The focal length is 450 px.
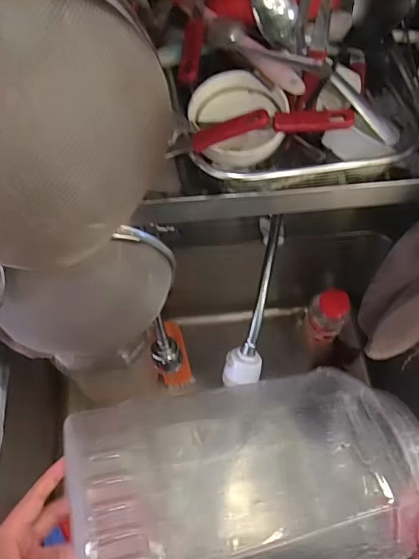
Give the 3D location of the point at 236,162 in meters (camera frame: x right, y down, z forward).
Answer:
(0.023, -0.101, 0.387)

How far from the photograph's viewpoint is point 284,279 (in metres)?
1.08

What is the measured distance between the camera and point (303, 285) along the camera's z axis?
108.3 centimetres

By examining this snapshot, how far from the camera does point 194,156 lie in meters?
0.38

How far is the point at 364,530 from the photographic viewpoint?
0.36m

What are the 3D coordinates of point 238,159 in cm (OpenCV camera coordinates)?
(2.5, -10.3, 38.5)

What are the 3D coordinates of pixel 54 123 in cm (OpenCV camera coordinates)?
(-10.8, -10.9, 31.2)

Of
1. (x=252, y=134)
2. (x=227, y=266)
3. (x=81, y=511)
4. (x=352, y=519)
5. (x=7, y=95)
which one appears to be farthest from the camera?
(x=227, y=266)

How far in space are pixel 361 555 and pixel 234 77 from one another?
1.371ft

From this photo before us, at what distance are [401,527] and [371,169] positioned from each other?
310 millimetres

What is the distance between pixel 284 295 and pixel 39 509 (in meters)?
0.77

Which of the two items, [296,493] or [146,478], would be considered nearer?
[146,478]

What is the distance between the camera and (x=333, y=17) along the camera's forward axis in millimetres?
447

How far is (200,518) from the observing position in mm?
338

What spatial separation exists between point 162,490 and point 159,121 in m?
0.28

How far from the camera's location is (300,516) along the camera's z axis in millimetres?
371

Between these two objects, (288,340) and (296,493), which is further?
(288,340)

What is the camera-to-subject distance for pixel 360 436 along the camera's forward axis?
393mm

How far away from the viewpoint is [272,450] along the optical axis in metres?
0.39

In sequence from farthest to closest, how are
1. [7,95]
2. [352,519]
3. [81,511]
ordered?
[352,519] > [81,511] > [7,95]

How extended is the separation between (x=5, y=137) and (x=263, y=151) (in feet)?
0.66

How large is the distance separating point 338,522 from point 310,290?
757 mm

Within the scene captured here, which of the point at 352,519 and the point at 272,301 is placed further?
the point at 272,301
